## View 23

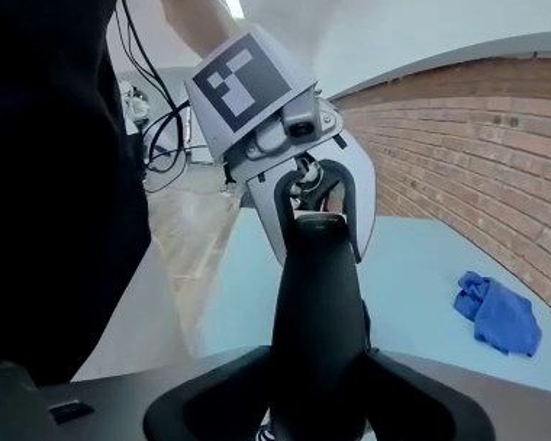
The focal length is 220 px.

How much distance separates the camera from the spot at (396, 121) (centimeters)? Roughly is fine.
Somewhere near 117 centimeters.
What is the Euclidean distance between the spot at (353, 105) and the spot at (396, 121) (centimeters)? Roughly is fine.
About 97 centimeters, straight-line.
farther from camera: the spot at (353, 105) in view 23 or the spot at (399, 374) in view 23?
Probably the spot at (353, 105) in view 23.
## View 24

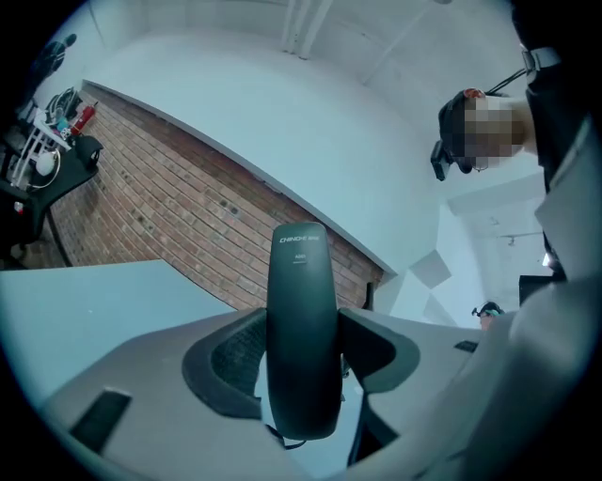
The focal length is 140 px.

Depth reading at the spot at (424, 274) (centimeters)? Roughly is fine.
Maybe 87 centimeters.
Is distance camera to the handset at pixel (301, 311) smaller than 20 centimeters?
Yep
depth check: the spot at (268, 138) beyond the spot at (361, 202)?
Nope
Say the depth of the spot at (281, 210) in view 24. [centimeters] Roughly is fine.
Approximately 79 centimeters.
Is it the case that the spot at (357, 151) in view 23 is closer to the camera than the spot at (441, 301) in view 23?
Yep
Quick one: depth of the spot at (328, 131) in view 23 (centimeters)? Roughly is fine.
Looks like 17 centimeters.
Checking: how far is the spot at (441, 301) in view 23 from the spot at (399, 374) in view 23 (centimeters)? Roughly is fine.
Roughly 41 centimeters.
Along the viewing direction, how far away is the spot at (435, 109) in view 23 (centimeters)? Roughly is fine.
Depth: 81 centimeters.
